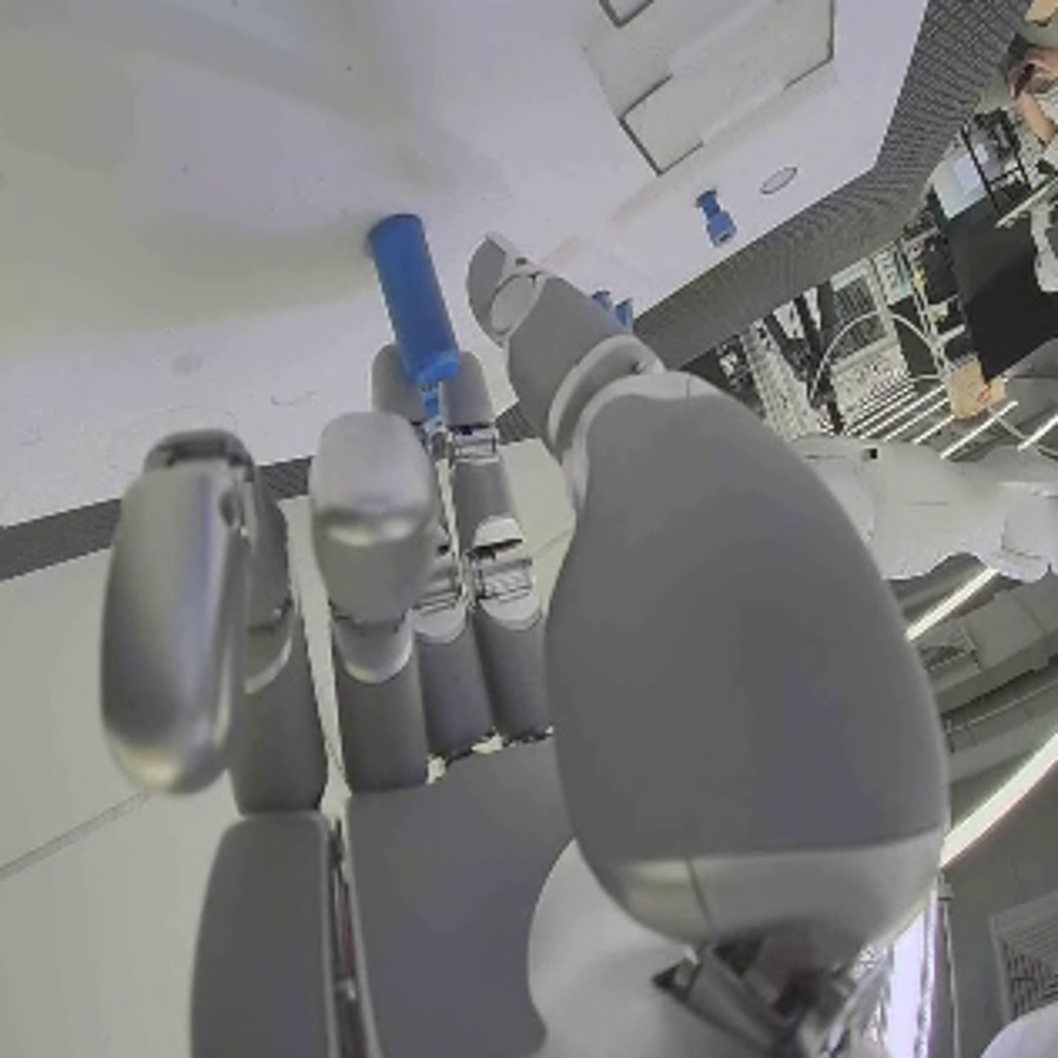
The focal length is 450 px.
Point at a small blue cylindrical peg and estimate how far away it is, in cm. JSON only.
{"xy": [413, 292], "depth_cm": 11.6}
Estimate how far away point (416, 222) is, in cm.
12.2
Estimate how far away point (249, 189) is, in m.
0.088
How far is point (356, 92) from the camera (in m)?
0.085
